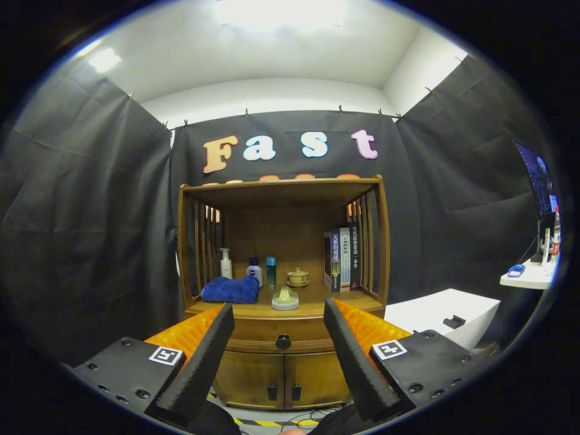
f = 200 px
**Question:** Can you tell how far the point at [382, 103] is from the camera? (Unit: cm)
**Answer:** Roughly 207.4 cm.

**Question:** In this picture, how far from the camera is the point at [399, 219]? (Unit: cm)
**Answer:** 126.8 cm or so.

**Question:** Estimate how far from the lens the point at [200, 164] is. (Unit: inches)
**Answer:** I'd say 54.7 in.

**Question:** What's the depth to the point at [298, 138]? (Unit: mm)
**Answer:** It's roughly 1410 mm from the lens.

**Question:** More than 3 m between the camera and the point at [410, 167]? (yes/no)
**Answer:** No.

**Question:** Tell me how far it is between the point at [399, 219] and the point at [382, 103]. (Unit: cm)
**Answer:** About 207.2 cm apart.

